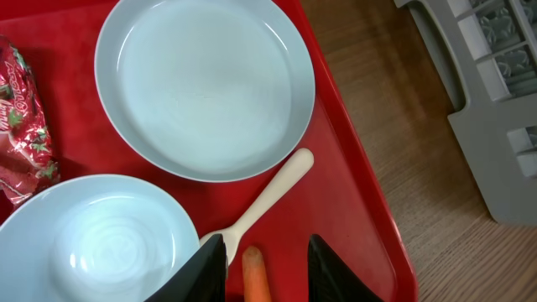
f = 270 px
From the camera's view, which way, left or right, would the candy wrapper at column 28, row 163 need to slide to meet the gripper? -> right
For the candy wrapper at column 28, row 163 to be kept by the crop, which half of the frame should be trimmed off, left or right? -> right
